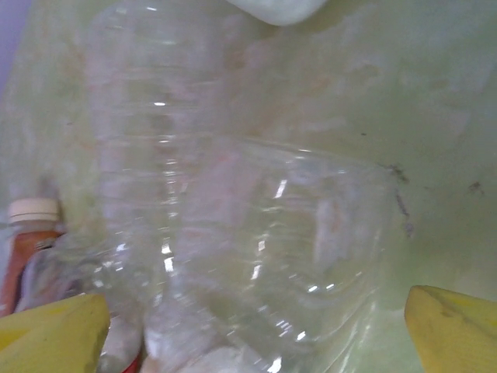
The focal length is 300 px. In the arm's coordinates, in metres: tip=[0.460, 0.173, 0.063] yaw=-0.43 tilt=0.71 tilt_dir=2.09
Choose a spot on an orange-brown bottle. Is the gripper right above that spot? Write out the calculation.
Orange-brown bottle: at (33, 217)
Spot straight below the gripper: (317, 266)
Error right in the image ≈ -0.218 m
Error up in the image ≈ 0.011 m
Image right, in the arm's axes = (cos(yaw), sin(yaw)) = (cos(-0.43), sin(-0.43)) = (0.909, -0.417)
Image up, in the arm's axes = (-sin(yaw), cos(yaw)) = (0.417, 0.909)
Move = error right · image right + error up · image up = -0.218 · (0.909, -0.417) + 0.011 · (0.417, 0.909) = (-0.194, 0.101) m
Goal = tip + move = (0.460, 0.173) + (-0.194, 0.101) = (0.266, 0.274) m
Distance to move = √((-0.194)² + 0.101²) = 0.219 m
Lined up (within 0.02 m)? 0.219 ≥ 0.02, so no
